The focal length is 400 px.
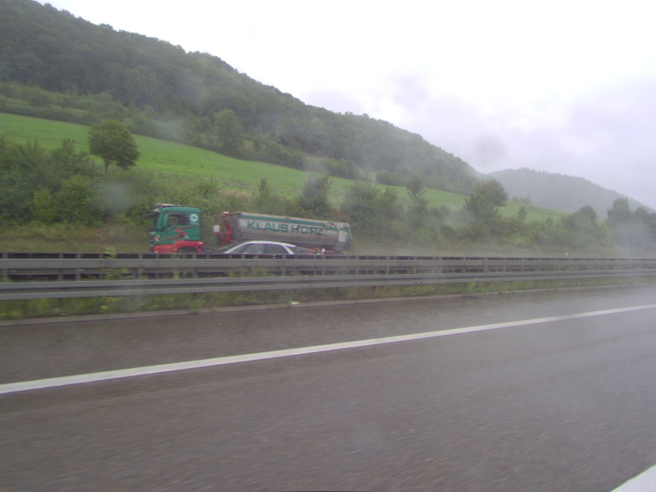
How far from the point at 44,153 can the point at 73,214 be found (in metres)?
5.25

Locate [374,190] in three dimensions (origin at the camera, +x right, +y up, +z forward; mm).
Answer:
(4873, 5539, 42211)

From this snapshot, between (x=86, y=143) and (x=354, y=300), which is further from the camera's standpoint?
(x=86, y=143)

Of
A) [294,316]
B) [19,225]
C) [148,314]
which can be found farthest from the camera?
[19,225]

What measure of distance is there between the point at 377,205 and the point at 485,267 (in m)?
30.6

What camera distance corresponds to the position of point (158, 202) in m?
31.8

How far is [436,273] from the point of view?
13172mm

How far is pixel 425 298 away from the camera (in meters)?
12.7

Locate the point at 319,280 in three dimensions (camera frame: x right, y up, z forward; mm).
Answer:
(-227, -903, 10895)

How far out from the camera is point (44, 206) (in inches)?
1100

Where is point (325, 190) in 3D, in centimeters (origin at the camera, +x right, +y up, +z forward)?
(-24, 526, 4003)

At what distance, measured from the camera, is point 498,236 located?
54.0 meters

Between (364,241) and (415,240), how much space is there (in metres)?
19.9

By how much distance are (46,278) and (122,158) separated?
32509mm

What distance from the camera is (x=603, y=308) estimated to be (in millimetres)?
10754

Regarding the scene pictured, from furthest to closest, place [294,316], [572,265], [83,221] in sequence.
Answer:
[83,221]
[572,265]
[294,316]

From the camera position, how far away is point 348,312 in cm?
1132

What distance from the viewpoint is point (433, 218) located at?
48.9 m

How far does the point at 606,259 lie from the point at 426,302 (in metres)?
12.7

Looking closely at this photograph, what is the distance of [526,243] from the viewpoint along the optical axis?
57.2 meters

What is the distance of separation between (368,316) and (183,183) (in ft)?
89.7

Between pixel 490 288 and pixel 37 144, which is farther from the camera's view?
pixel 37 144

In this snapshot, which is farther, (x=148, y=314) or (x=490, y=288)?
(x=490, y=288)
